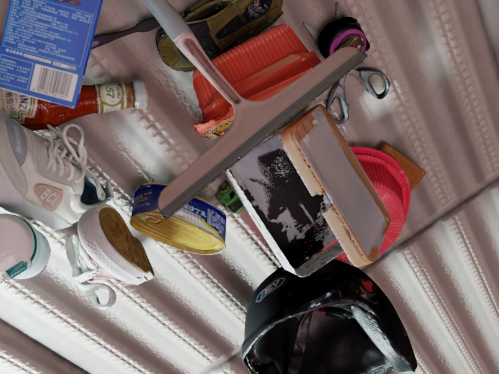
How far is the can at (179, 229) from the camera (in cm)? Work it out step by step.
Endpoints: (133, 203), (225, 237)
Actual size: about 13.3 cm
Size in pixels = sqrt((225 - 133)^2 + (237 - 203)^2) = 98 px
Focal length: about 570 px
Depth = focal length * actual size / size in pixels = 570 * 13.3 / 98 = 77.4 cm
